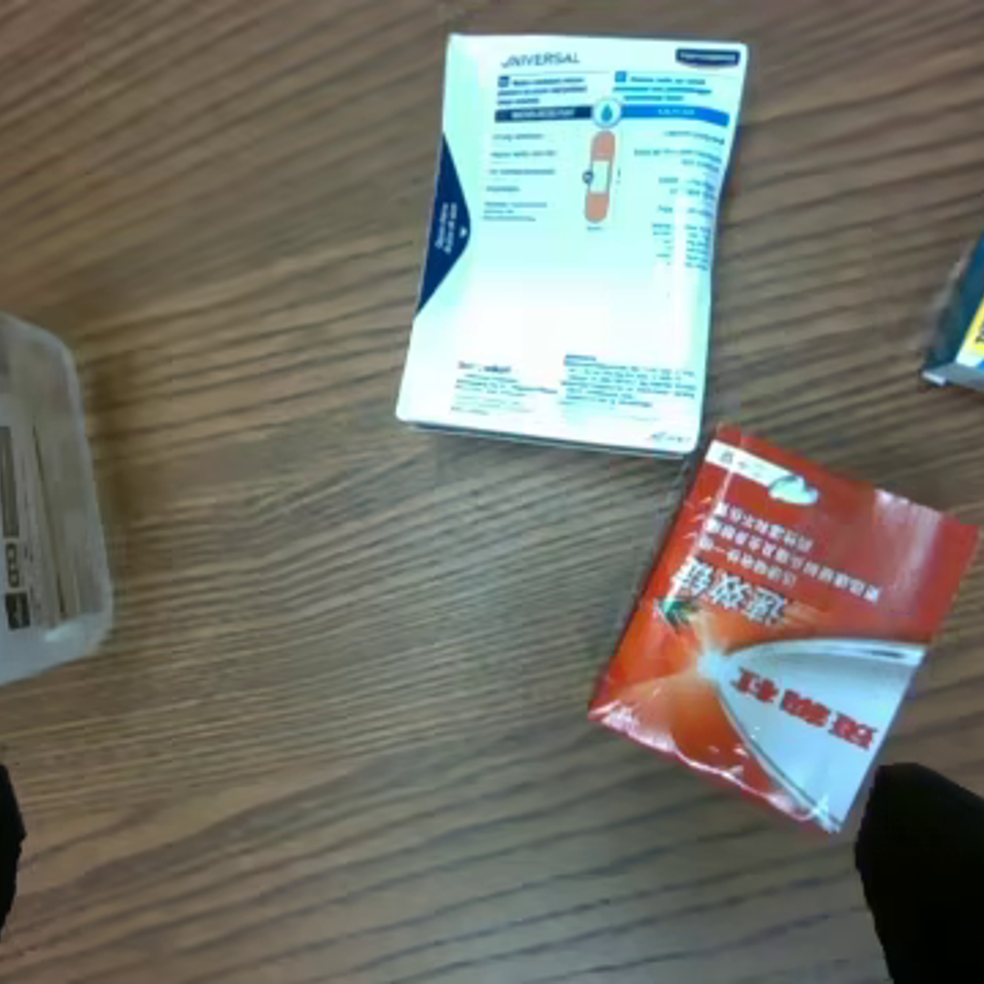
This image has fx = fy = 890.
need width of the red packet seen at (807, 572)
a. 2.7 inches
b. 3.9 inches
a. 2.7 inches
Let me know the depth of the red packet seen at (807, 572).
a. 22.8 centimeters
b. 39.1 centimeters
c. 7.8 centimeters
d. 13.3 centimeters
a. 22.8 centimeters
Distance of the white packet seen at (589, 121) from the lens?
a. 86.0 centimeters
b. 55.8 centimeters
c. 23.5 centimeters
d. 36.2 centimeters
c. 23.5 centimeters
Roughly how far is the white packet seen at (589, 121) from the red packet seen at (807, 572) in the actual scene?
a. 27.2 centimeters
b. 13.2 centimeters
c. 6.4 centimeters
b. 13.2 centimeters
